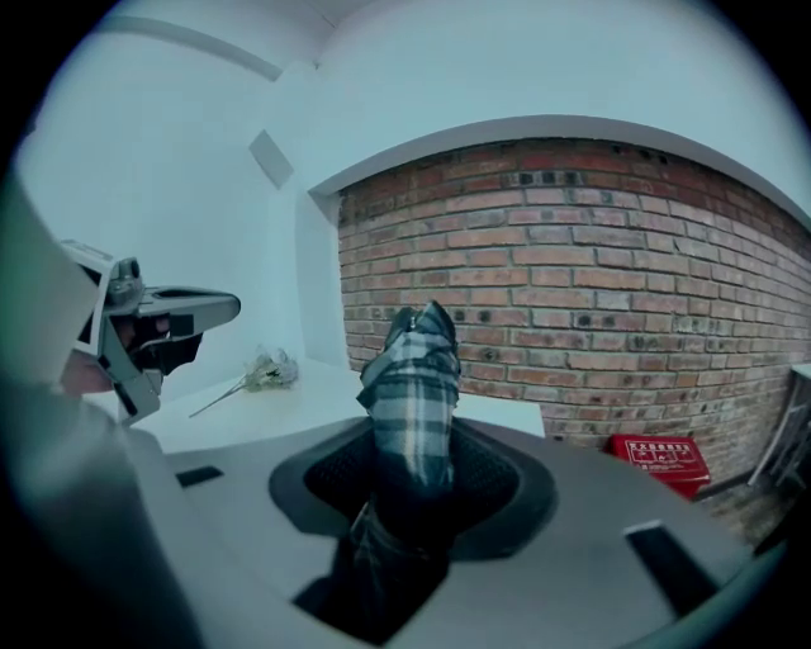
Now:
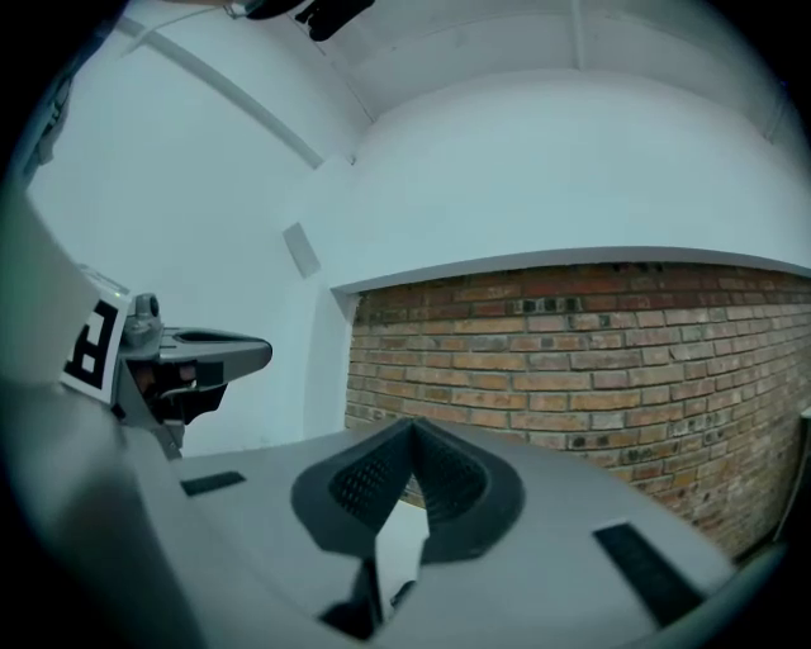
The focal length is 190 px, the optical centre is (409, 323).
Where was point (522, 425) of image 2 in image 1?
[525, 301]
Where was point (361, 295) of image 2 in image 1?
[343, 195]
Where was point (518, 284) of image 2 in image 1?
[513, 157]
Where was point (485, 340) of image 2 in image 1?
[481, 215]
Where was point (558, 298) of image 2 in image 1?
[556, 171]
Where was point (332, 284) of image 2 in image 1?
[309, 186]
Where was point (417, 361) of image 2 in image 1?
[410, 249]
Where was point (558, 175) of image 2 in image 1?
[547, 54]
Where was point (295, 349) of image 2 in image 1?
[282, 260]
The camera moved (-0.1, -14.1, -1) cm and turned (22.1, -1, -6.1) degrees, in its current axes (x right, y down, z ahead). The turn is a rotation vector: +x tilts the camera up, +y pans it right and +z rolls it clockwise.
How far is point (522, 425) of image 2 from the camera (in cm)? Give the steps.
Match in image 1: (525, 301)
Lens distortion: too large to triangulate
Estimated depth ≈ 48.7 cm
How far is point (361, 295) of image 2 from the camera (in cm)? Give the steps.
Match in image 1: (343, 195)
Lens distortion: too large to triangulate
Estimated depth ≈ 91.8 cm
